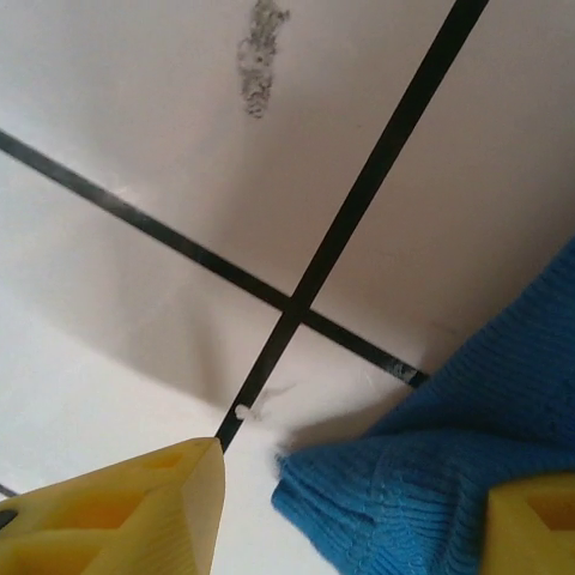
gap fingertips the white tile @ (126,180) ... 67 mm.
